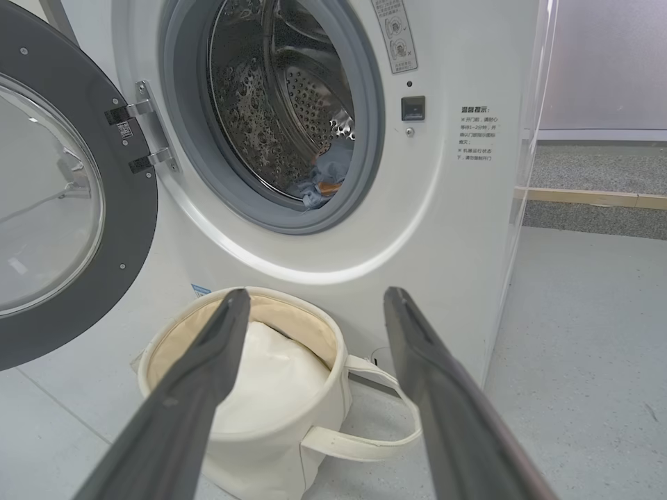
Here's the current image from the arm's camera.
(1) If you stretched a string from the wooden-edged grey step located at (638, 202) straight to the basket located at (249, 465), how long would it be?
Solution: Approximately 90.5 cm
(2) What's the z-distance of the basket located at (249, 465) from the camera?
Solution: Approximately 38.1 cm
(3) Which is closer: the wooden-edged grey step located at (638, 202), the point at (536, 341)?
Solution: The point at (536, 341)
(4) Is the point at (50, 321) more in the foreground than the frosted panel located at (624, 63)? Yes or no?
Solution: Yes
